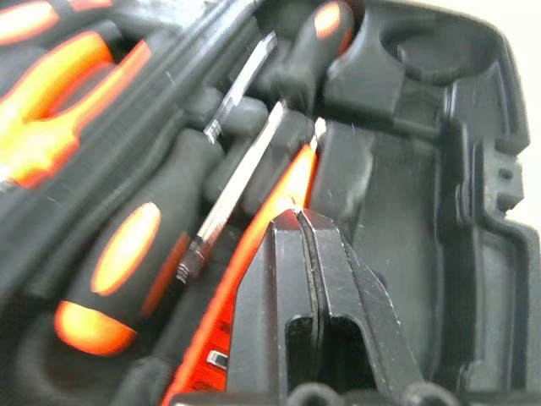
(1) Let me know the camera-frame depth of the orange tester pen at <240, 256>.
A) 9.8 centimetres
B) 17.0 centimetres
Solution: A)
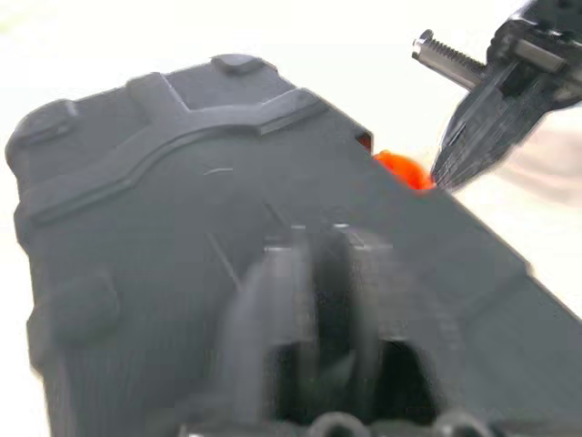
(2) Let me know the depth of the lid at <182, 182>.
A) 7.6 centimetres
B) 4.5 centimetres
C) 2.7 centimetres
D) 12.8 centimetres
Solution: D)
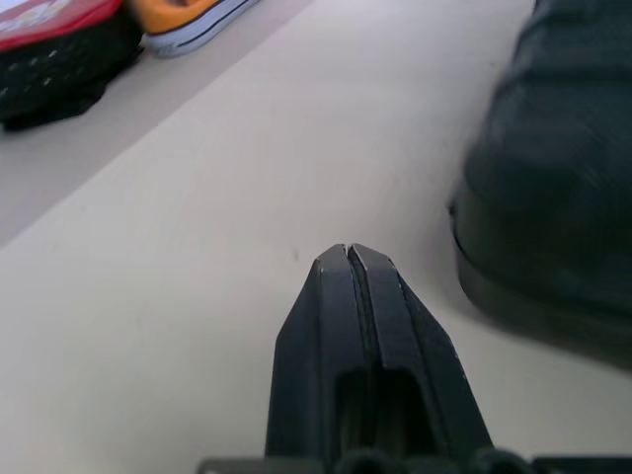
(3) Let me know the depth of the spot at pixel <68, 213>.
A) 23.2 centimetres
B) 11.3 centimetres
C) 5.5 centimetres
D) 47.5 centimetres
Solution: A)
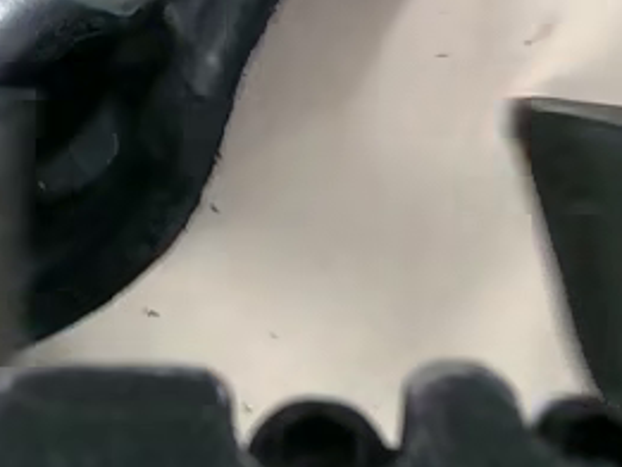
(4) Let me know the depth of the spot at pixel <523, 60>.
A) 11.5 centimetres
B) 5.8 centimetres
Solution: A)
